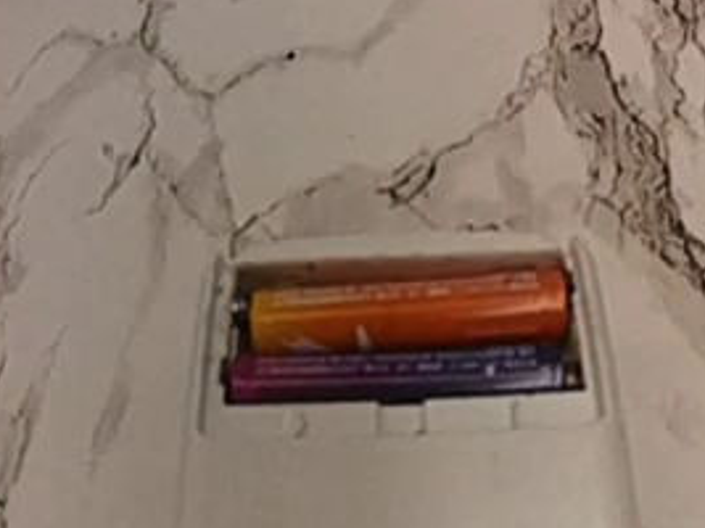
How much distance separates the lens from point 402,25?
0.669 feet

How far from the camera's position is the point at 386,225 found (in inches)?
6.97

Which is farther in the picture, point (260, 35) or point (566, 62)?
point (260, 35)

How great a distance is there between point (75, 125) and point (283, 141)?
61mm

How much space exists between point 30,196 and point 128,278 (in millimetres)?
43

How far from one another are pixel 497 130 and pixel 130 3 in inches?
4.62

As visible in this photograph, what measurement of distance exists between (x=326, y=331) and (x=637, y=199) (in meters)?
0.08

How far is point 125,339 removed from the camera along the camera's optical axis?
18.2 cm

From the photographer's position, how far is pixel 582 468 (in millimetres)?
97

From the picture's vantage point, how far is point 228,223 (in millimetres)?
189

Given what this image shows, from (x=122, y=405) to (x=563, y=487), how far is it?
106 mm

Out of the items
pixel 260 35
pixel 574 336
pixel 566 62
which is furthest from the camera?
pixel 260 35

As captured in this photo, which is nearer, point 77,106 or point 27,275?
point 27,275

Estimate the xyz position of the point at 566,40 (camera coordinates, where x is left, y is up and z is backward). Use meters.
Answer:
(-0.047, 0.049, -0.188)

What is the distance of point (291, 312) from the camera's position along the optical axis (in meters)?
0.12

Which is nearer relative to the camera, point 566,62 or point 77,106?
point 566,62

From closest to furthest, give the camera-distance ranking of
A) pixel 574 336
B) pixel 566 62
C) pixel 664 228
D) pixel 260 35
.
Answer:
pixel 574 336 < pixel 664 228 < pixel 566 62 < pixel 260 35

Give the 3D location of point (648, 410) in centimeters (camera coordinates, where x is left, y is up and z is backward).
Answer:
(-5.0, -2.5, -14.4)

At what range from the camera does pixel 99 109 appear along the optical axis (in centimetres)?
22.0

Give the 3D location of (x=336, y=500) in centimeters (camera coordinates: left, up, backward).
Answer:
(0.2, -2.6, -9.7)

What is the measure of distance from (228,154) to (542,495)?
0.13 meters

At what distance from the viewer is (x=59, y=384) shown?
0.18m

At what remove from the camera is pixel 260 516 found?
0.318ft
